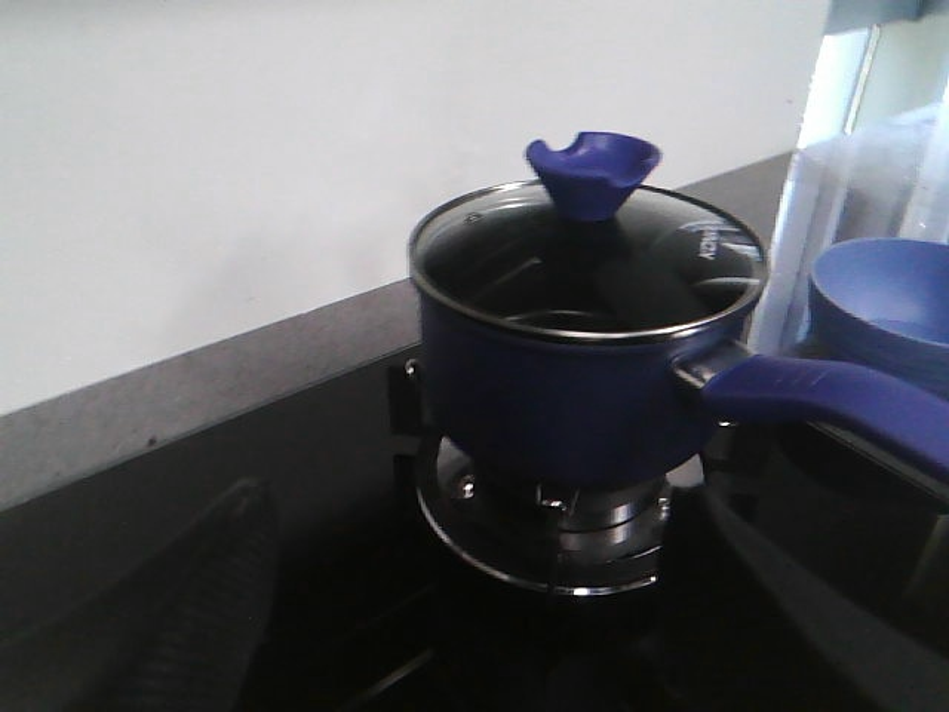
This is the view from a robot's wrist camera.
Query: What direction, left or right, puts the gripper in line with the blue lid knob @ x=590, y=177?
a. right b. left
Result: a
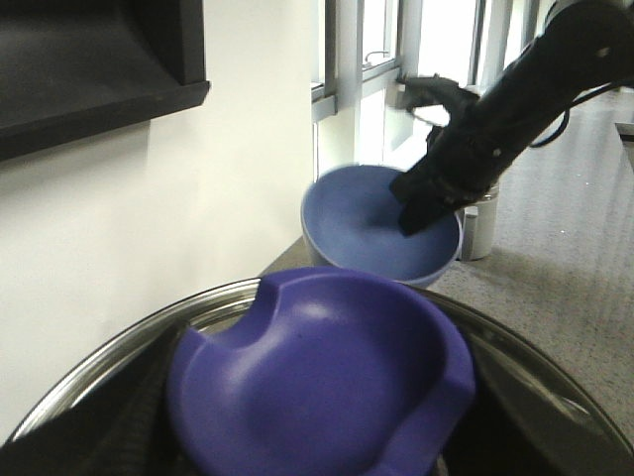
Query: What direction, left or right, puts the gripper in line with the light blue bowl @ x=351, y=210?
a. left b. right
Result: b
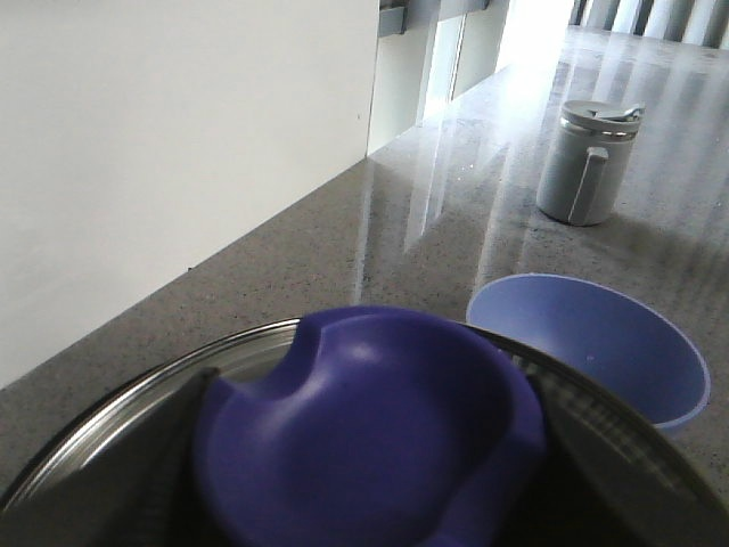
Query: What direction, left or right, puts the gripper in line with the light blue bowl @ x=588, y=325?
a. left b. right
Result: b
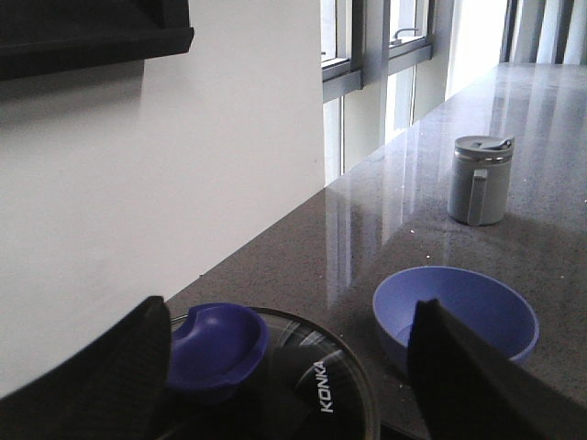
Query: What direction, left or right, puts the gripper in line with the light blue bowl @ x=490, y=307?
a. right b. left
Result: a
